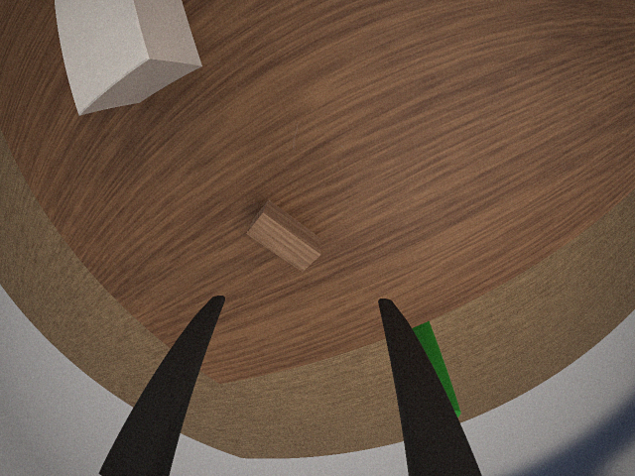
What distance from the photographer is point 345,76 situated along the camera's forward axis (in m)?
0.124

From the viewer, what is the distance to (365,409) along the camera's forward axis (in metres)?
2.235

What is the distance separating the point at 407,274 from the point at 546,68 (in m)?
0.196

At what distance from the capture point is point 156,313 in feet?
0.741

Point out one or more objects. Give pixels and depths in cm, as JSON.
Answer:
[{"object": "block", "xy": [285, 236], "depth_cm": 15.4}, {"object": "box", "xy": [123, 50], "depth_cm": 6.6}]

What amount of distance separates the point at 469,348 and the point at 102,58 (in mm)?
2318

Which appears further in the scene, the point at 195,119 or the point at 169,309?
the point at 169,309

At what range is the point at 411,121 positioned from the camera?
0.136m

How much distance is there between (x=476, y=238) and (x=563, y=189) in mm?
101

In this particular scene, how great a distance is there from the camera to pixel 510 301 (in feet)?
4.760

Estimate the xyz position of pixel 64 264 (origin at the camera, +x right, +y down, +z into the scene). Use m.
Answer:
(-1.926, 0.201, 1.316)

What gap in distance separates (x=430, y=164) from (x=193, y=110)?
14.9 centimetres

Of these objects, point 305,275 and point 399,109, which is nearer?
point 399,109

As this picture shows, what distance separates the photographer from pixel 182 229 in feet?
0.573

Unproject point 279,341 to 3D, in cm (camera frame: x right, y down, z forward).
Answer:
(-3.7, 10.1, 23.9)

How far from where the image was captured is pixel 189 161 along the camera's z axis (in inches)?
5.84

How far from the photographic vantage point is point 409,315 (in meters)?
0.220

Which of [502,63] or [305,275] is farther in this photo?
[305,275]
